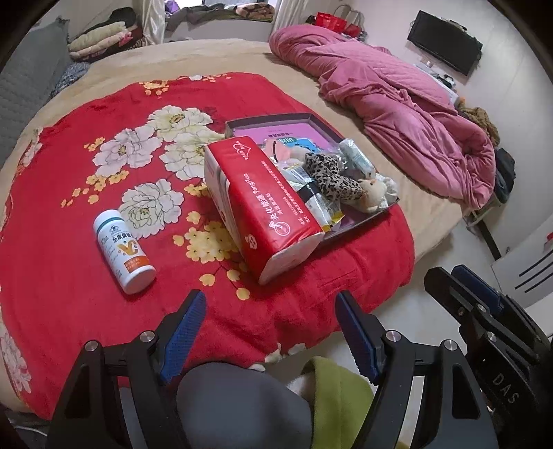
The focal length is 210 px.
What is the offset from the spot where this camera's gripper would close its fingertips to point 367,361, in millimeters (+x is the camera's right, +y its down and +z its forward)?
(37, 14, -63)

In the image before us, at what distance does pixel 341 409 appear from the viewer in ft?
0.55

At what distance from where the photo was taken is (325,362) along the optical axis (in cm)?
25.8

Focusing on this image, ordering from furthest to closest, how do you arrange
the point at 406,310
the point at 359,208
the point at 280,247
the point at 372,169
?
the point at 406,310
the point at 359,208
the point at 372,169
the point at 280,247

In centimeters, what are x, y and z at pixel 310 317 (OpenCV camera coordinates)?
(4.9, 10.4, 25.8)

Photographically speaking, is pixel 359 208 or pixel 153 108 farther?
pixel 153 108

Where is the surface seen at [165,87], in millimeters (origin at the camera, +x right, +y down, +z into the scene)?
(-323, -448, 464)

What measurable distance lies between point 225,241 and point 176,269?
76 mm

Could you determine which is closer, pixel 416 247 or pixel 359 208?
pixel 359 208

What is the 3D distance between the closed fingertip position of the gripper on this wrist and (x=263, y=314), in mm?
117

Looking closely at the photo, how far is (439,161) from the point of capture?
1.562 ft

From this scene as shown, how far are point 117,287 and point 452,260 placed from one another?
1668 millimetres

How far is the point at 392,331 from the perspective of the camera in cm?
7.3

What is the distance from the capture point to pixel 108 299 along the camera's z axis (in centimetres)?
20.2

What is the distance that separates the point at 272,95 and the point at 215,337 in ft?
2.12

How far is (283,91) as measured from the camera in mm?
615

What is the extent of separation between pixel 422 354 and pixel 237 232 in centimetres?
21.5

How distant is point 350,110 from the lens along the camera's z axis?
62.3 cm

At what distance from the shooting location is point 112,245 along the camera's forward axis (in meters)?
0.20

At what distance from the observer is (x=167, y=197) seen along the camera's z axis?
29.5cm

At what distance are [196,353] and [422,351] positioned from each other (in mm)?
222

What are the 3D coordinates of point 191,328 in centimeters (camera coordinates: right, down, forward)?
(-4.1, 4.7, 9.5)

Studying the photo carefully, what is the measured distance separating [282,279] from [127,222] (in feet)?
0.78

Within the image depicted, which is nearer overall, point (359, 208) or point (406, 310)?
point (359, 208)

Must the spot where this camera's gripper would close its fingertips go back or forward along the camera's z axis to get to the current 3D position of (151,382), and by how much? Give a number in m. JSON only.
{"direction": "back", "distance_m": 0.079}

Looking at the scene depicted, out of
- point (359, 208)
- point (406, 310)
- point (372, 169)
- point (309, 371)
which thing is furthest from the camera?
point (406, 310)

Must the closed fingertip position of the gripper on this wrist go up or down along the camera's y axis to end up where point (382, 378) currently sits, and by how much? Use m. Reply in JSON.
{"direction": "down", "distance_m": 0.017}
